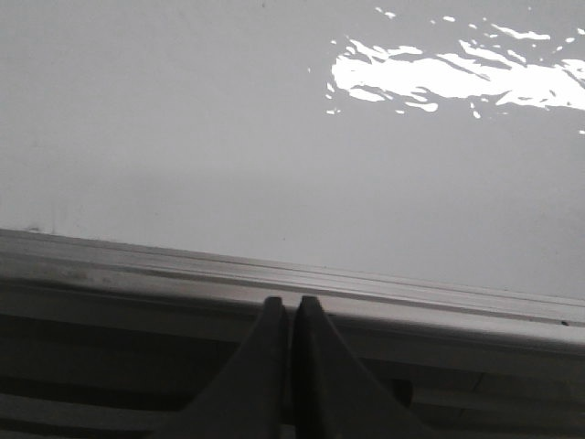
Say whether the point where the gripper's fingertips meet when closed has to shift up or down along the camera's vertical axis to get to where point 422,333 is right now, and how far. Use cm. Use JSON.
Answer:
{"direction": "down", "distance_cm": 1.9}

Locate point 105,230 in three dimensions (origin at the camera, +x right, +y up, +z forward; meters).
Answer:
(-0.080, -0.012, 0.194)

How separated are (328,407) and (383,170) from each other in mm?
153

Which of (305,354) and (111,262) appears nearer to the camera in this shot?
(305,354)

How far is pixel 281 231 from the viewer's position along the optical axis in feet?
0.645

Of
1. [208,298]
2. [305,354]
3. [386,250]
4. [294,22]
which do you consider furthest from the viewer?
[294,22]

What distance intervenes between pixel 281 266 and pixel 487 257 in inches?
3.61

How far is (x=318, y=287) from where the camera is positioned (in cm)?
18.9

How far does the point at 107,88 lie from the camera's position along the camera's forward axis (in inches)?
8.05

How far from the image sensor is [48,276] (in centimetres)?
17.3

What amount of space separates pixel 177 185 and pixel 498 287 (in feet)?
0.477

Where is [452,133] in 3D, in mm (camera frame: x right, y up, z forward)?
(77, 32, 218)

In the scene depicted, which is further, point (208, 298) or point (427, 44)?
point (427, 44)

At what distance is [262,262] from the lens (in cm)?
19.3

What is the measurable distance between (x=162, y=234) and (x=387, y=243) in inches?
3.85

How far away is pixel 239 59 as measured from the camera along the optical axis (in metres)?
0.212

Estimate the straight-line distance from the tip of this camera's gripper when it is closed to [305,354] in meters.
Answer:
0.027

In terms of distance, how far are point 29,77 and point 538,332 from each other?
0.242 metres

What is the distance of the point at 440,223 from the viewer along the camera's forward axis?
0.674ft

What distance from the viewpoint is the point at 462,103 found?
0.728ft

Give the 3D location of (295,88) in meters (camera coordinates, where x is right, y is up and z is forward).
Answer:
(0.001, 0.053, 0.211)

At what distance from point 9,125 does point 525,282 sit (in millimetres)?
235

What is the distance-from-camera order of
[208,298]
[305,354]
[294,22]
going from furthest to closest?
[294,22] > [208,298] > [305,354]

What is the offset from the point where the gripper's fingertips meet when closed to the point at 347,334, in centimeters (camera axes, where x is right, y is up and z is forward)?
(2.2, -2.0, 6.3)

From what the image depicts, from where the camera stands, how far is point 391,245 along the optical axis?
0.647 feet

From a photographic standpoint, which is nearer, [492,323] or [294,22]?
[492,323]

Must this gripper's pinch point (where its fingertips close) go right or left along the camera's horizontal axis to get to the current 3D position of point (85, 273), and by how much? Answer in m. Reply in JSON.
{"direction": "left", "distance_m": 0.080}
